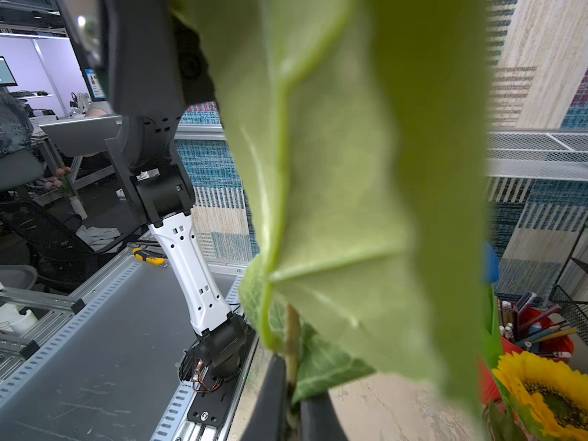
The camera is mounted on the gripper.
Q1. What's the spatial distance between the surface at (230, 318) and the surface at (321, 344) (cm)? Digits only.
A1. 43.6

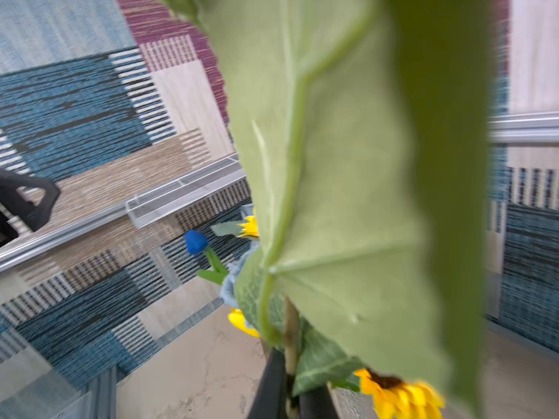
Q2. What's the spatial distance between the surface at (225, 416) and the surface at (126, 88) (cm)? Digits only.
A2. 75.6

